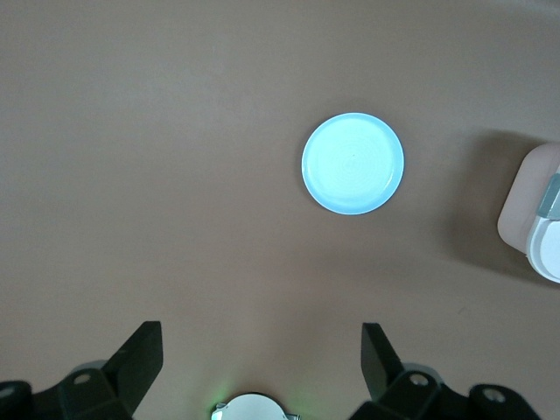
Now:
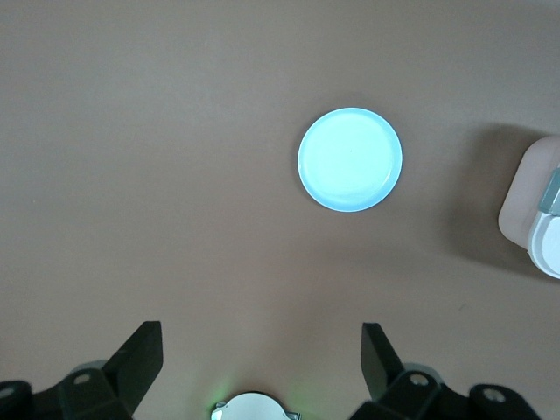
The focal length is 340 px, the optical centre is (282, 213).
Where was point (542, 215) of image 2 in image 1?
[541, 220]
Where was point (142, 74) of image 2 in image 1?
[149, 77]
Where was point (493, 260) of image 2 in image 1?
[492, 264]
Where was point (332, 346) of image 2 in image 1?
[332, 347]
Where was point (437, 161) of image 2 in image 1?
[438, 166]
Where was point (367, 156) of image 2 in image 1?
[369, 160]
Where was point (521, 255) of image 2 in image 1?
[520, 260]
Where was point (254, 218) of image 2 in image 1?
[257, 220]
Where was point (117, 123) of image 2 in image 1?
[124, 124]
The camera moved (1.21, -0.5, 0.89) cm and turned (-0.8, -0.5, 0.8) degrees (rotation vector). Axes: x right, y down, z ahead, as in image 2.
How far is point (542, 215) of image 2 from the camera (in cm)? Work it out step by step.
Match in image 1: (541, 220)
Lens distortion: small
Corrected for the turn = (541, 220) rotated by (0.8, 0.5, -0.8) degrees = (546, 212)
Parallax in x = 546 - 542 = 4 px, too small to triangulate
Depth: about 47.9 cm
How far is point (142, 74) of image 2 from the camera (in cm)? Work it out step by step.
Match in image 1: (149, 77)
Lens distortion: small
Corrected for the turn = (149, 77) rotated by (0.8, 0.5, -0.8) degrees = (150, 74)
Parallax in x = 150 - 142 = 8 px, too small to triangulate
Depth: about 61.5 cm
